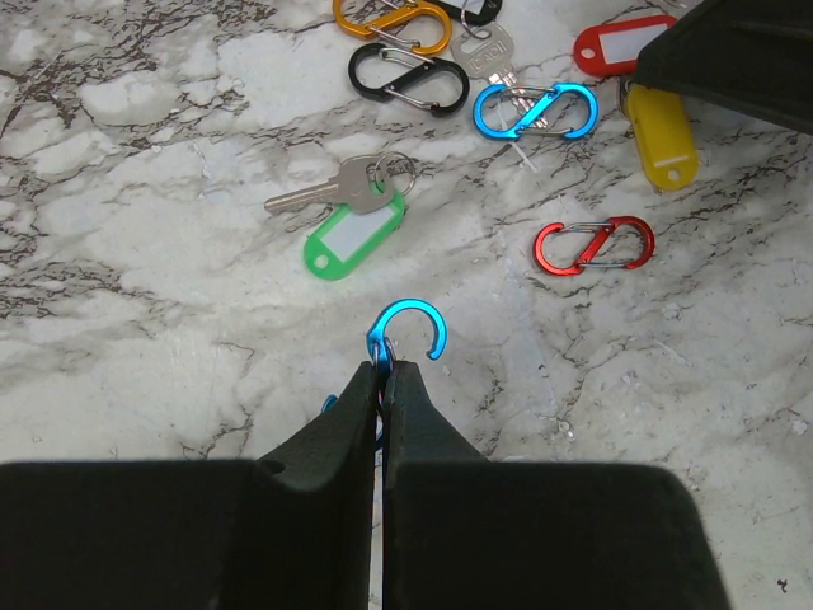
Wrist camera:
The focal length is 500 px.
Question: how wide the blue S-shaped metal carabiner clip at (546, 95) is?
Answer: 0.02m.

Question: Could you tell me how long the blue S-shaped metal carabiner clip at (546, 95) is in the real world?
Answer: 0.05m.

Question: Estimate depth: the green key tag.
Answer: 0.20m.

